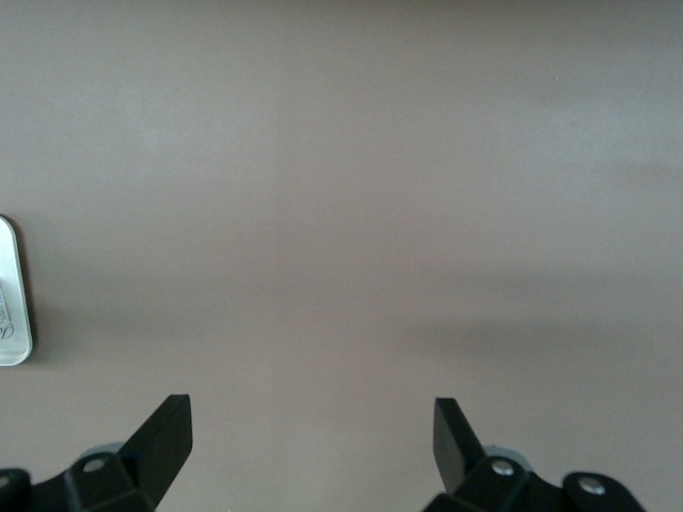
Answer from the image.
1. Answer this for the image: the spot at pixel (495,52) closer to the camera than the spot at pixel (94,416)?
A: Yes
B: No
A
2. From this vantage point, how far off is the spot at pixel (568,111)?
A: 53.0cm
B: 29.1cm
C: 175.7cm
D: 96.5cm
A
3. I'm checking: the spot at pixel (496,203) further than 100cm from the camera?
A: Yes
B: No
B
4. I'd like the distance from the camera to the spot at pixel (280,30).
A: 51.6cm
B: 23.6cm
A
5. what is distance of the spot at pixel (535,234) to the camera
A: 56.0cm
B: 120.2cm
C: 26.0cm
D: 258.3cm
A
